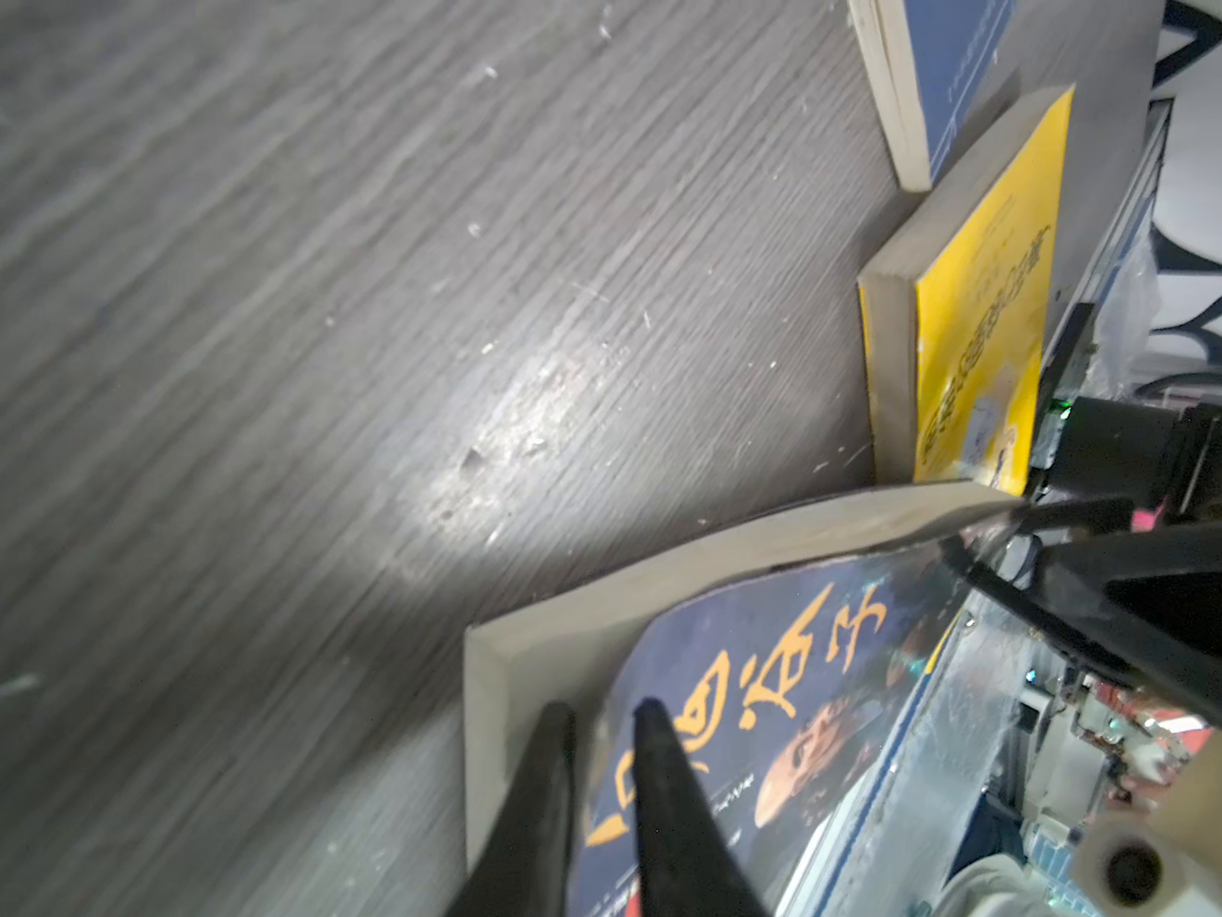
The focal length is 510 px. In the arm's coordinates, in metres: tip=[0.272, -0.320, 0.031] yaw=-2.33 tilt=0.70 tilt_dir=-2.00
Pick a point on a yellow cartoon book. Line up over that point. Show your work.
Yellow cartoon book: at (952, 285)
Going straight down, the gripper lands at: (537, 675)
Gap right in the picture ~ 0.149 m
Gap up in the picture ~ 0.077 m
Picture right, in the arm's axes = (cos(yaw), sin(yaw)) = (cos(-2.33), sin(-2.33)) = (-0.688, -0.725)
Picture up, in the arm's axes = (-sin(yaw), cos(yaw)) = (0.725, -0.688)
Move = gap right * picture right + gap up * picture up = 0.149 * (-0.688, -0.725) + 0.077 * (0.725, -0.688) = (-0.047, -0.161) m
New position = tip + move = (0.272, -0.320) + (-0.047, -0.161) = (0.225, -0.481) m
Distance to move = sqrt((-0.047)**2 + (-0.161)**2) = 0.168 m
Lined up before the move (within 0.02 m)? 0.168 >= 0.02, so no
